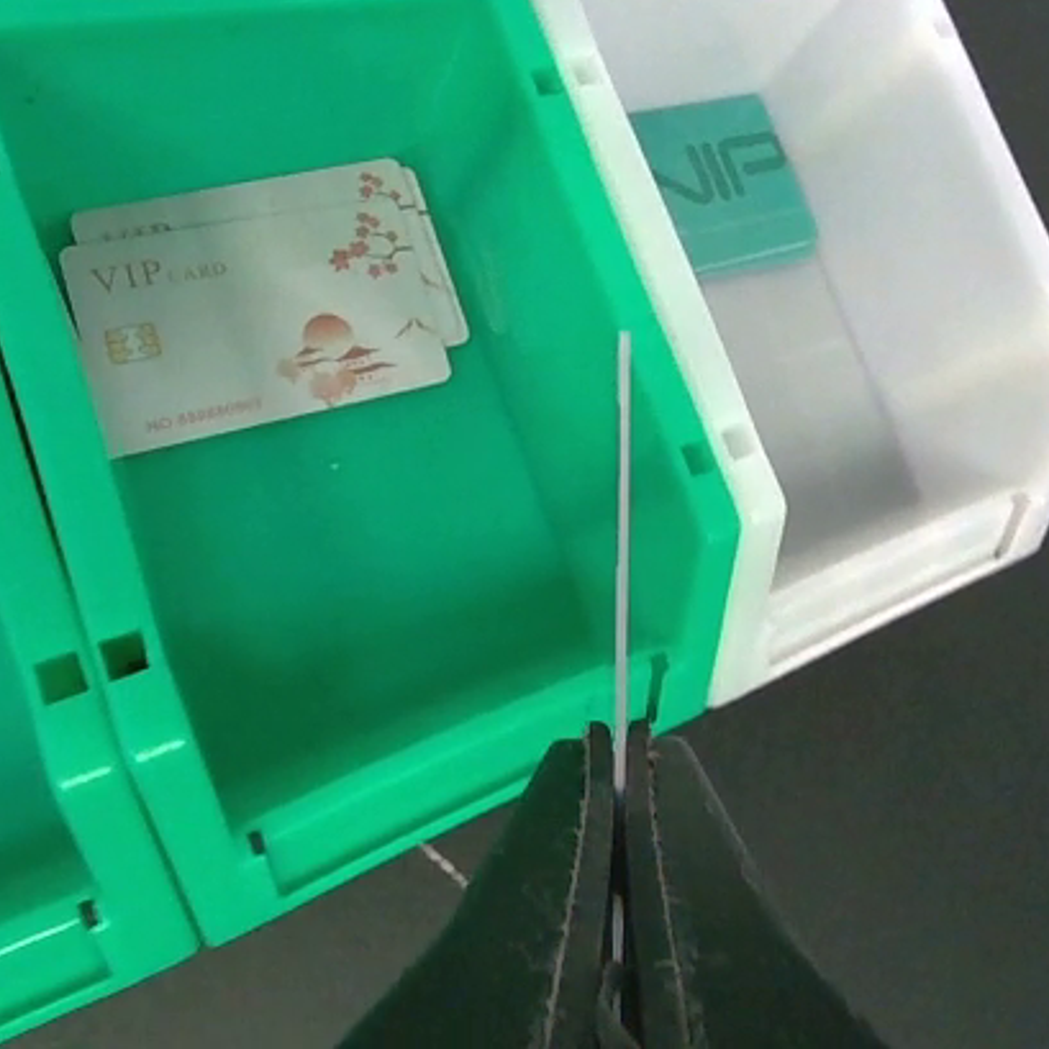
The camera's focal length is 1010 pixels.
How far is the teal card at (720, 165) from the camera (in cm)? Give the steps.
Real span ≈ 5.8 cm
Edge pixels: (695, 104), (764, 267)
Span in the image = √((764 − 695)² + (267 − 104)²) = 177 px
Distance from the camera = focal length × real span / span in the image = 1010 × 5.8 / 177 = 33.1 cm
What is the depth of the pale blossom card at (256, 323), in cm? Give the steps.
Real span ≈ 5.4 cm
Edge pixels: (233, 221), (278, 418)
Span in the image = √((278 − 233)² + (418 − 221)²) = 202 px
Distance from the camera = focal length × real span / span in the image = 1010 × 5.4 / 202 = 27.0 cm
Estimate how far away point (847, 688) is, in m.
0.30
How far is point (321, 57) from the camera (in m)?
0.22
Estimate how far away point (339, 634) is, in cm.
24.6
